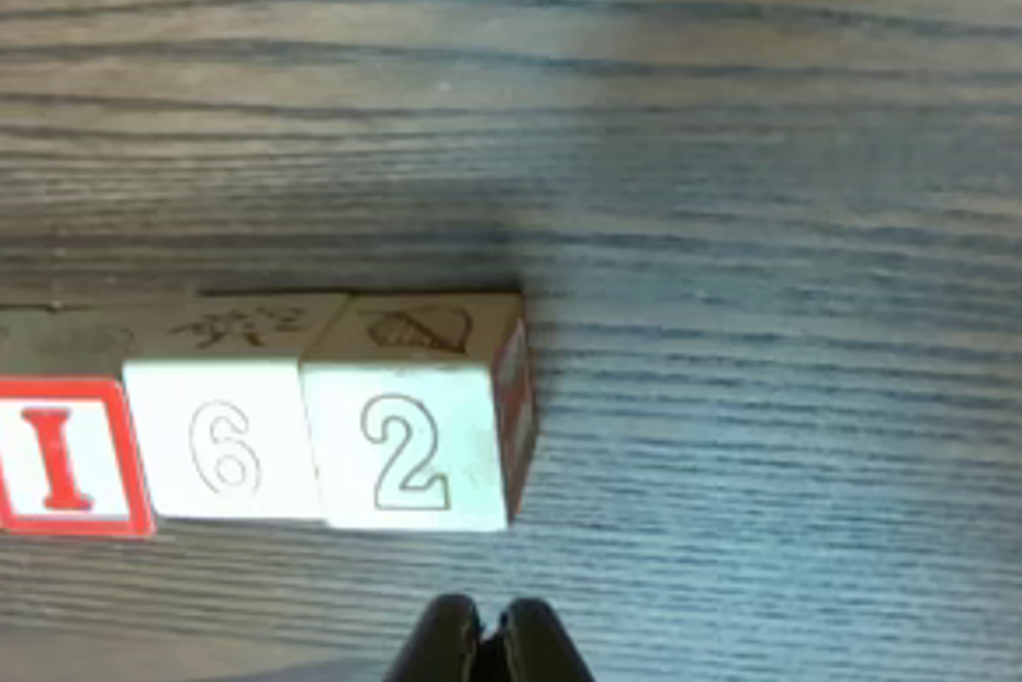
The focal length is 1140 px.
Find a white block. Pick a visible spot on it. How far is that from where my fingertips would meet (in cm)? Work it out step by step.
Where the fingertips would meet: at (480, 660), depth ≈ 9.5 cm
White block: at (208, 372), depth ≈ 17.9 cm
Ahead = object depth − fingertip depth = 17.9 − 9.5 = 8.4 cm
Right of the fingertips ≈ -4.3 cm
Down from the fingertips ≈ -1.5 cm
Straight-line distance = √(ahead² + right² + down²) = √(8.4² + (-4.3)² + (-1.5)²) = 9.6 cm
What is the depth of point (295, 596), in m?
0.228
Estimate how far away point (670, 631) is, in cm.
21.2
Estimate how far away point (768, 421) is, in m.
0.195
